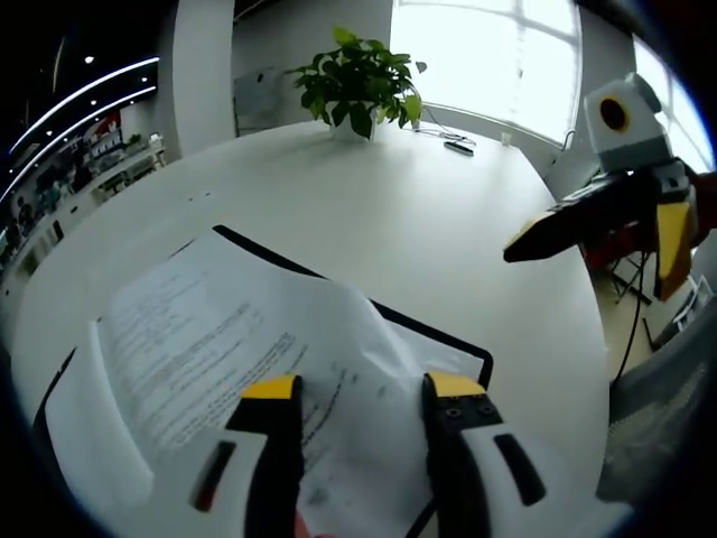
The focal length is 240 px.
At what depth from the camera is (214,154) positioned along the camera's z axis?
0.59m

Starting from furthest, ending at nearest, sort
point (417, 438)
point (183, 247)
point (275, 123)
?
point (275, 123), point (183, 247), point (417, 438)

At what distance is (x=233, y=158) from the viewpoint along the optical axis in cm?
51.5

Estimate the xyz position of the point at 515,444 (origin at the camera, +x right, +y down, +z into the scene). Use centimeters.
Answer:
(5.0, 5.7, 4.8)

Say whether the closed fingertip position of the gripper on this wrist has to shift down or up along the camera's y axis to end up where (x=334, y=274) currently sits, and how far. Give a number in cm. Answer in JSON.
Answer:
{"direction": "up", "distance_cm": 5.4}

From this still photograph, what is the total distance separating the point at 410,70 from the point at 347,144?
311mm

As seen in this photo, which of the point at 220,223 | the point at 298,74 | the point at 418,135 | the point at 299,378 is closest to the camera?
the point at 299,378

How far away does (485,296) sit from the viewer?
0.19 m

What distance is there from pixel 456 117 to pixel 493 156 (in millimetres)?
1336

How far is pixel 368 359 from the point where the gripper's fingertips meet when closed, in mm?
16

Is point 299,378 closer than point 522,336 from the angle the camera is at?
Yes

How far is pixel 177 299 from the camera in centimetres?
15.6

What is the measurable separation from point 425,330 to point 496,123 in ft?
7.06

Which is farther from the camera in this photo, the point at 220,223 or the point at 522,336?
the point at 220,223

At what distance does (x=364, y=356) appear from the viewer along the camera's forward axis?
0.13 metres

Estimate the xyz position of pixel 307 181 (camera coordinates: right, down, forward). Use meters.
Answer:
(-0.089, -0.144, 0.362)

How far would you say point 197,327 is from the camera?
13.9 cm

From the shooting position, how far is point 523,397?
0.379 feet

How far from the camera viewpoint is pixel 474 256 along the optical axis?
22.9 centimetres

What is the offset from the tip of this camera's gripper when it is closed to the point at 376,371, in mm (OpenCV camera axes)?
(5, -1, 8)

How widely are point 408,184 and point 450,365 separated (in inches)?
12.28

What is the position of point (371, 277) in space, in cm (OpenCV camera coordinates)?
(0.8, 0.7, 19.9)

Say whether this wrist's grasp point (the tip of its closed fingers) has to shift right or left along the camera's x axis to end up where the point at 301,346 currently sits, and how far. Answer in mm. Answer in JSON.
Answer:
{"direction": "left", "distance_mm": 40}

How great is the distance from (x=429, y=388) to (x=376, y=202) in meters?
0.25

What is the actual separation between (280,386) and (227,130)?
9.838 feet

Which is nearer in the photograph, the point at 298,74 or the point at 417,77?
the point at 417,77

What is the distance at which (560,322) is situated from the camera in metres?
0.16
